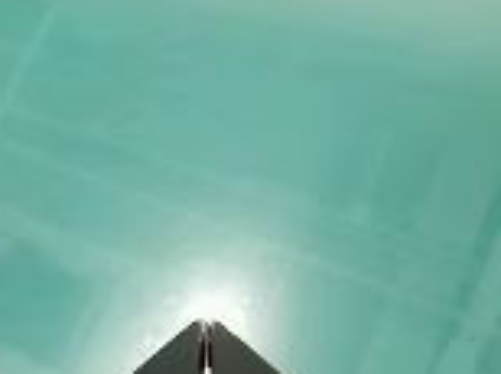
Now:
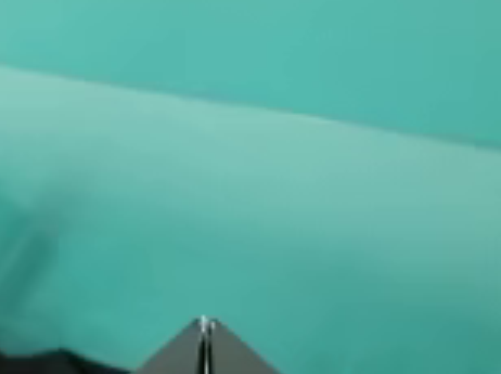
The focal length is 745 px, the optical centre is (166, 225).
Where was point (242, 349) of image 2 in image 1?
on the gripper
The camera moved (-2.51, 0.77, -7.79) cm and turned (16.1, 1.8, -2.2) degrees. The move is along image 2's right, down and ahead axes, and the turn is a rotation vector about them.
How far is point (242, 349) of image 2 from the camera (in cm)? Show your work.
In image 1: it moves with the camera, so can't triangulate
Estimated depth ≈ 14.7 cm
